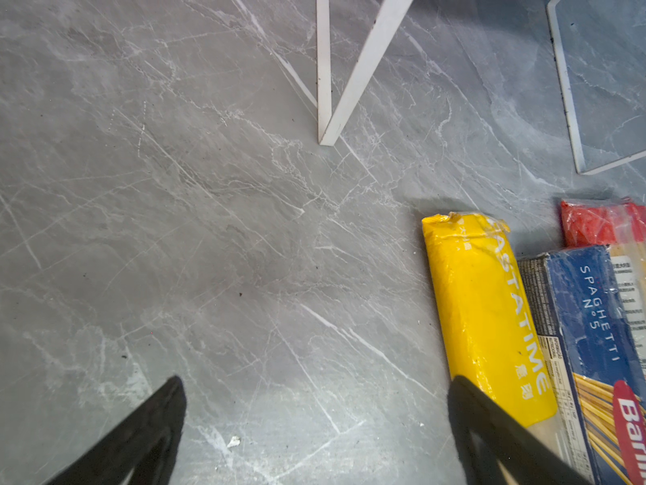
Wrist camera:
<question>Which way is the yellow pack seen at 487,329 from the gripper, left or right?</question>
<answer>right</answer>
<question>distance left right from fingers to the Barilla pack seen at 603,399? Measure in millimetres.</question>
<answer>212 to the right</answer>
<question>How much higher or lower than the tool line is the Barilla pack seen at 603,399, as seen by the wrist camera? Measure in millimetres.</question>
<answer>101 down</answer>
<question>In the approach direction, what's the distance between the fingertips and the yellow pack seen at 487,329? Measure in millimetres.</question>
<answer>87</answer>
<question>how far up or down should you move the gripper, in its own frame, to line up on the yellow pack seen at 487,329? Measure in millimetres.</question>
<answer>57 down</answer>
